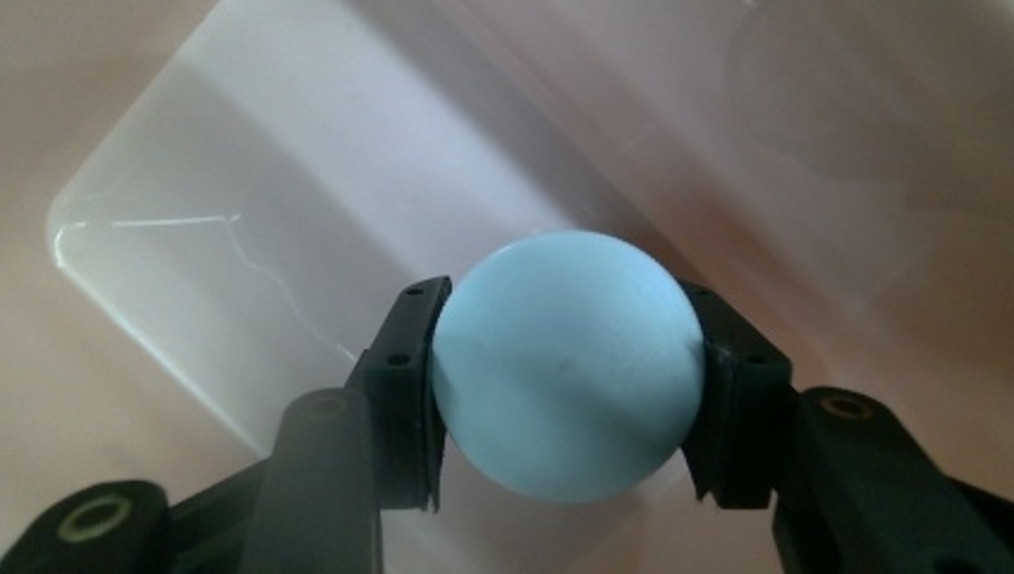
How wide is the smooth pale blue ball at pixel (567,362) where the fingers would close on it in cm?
4.2cm
